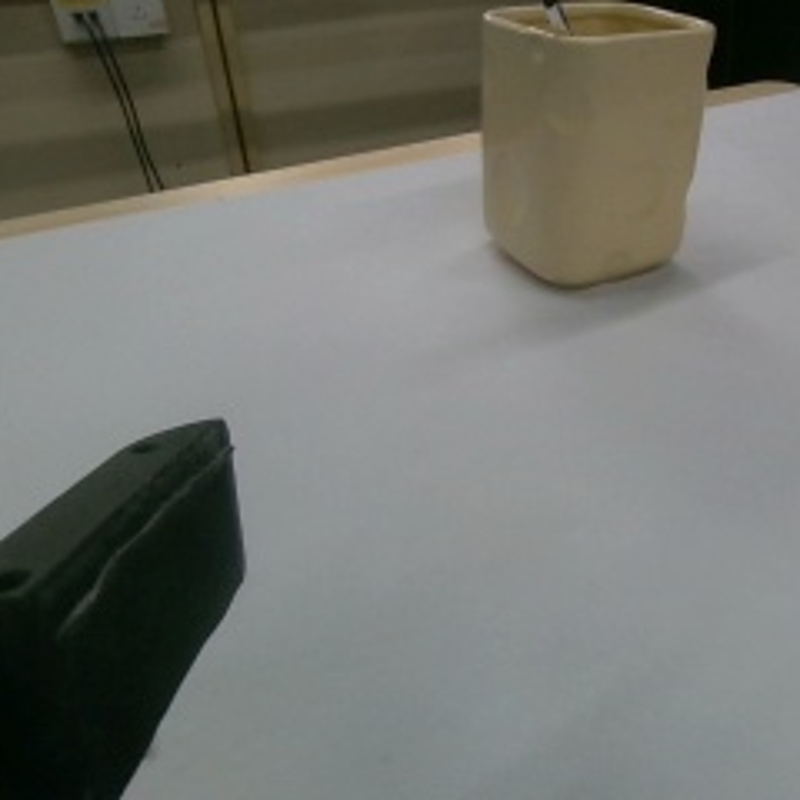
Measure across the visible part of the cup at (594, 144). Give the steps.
True size ≈ 9.5 cm
Endpoints: (485, 144), (698, 144)
Size in the image = 698 - 485 = 213 px
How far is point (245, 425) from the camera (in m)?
0.26
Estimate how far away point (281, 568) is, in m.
0.21
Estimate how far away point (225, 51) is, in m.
1.34
